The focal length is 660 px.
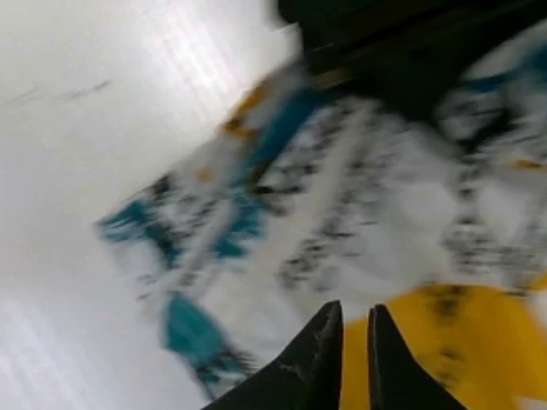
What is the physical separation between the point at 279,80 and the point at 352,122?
1.60 inches

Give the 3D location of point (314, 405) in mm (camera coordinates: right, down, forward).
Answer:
(7, 35, 113)

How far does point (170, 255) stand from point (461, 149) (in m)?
0.126

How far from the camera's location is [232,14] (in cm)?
29.3

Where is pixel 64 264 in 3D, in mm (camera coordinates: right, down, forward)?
(-86, 25, 290)

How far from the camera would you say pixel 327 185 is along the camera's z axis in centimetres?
25.6

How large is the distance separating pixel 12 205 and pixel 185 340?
9.4cm

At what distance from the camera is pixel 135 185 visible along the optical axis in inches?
11.41

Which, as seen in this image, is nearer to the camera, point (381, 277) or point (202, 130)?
point (381, 277)

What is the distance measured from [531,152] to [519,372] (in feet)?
0.279

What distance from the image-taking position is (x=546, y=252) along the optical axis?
24.1cm

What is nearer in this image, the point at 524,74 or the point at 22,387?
the point at 524,74

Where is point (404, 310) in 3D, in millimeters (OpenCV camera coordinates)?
(49, 40, 243)

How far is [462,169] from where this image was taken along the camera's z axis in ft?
0.769

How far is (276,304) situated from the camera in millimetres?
261

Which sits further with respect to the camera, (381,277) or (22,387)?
(22,387)

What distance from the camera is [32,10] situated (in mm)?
304

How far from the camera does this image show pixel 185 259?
0.902ft

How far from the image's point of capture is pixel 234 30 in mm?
292

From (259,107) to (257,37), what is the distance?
0.119 ft

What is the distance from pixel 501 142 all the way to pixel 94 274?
0.176 metres
